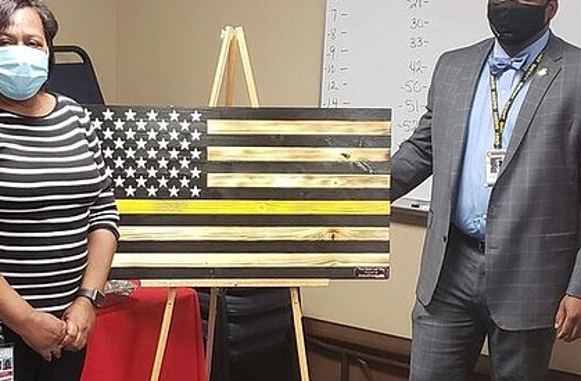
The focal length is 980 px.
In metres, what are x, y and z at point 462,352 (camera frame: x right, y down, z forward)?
(0.50, 0.47, 2.83)

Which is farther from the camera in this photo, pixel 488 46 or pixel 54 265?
pixel 488 46

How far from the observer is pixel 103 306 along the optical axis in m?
2.80

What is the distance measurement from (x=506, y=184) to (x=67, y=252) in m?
1.17

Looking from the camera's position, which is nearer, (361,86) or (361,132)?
(361,132)

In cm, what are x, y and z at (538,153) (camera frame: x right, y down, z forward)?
(65, -10, 262)

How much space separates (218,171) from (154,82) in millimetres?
1846

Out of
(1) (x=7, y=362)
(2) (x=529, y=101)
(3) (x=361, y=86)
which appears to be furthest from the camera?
(3) (x=361, y=86)

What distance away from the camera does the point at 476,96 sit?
109 inches

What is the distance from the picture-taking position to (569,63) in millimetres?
2632

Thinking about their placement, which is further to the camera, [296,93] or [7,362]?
[296,93]

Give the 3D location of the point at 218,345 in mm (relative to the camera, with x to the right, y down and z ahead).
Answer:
(-259, 557, 3497)

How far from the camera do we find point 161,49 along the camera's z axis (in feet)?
14.4

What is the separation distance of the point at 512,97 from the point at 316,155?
551mm

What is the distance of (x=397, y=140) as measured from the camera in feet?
12.1

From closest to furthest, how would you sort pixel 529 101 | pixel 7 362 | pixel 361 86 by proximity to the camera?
pixel 7 362
pixel 529 101
pixel 361 86

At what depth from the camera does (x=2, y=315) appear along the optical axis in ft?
6.95

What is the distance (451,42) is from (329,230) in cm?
112

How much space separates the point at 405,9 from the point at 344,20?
0.27 meters

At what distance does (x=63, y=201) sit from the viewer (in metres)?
2.20

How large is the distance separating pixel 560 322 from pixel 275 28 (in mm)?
1870

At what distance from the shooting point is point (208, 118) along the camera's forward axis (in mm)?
2680

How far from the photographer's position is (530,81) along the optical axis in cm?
268
